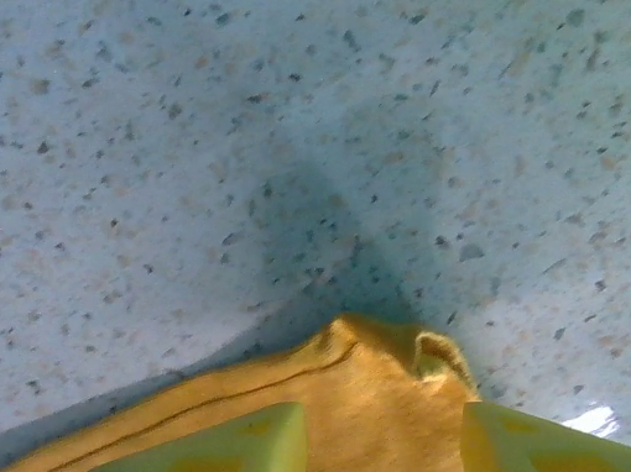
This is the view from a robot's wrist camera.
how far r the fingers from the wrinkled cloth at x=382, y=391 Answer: roughly 2.2 centimetres
